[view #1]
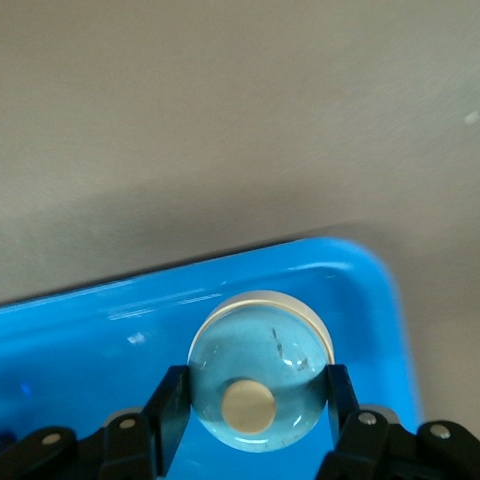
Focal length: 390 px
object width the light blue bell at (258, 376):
5.4 cm.
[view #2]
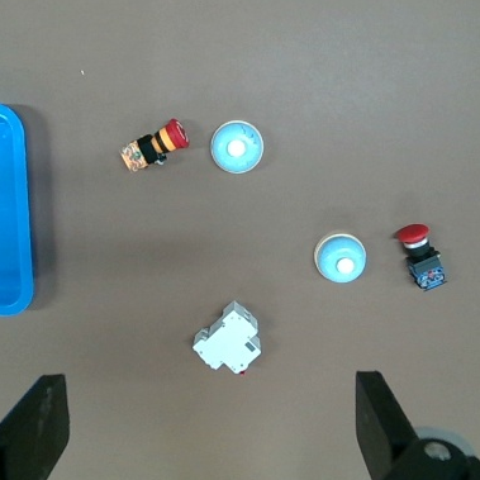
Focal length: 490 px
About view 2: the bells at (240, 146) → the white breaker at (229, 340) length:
24.1 cm.
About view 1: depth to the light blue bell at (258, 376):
13.6 cm.
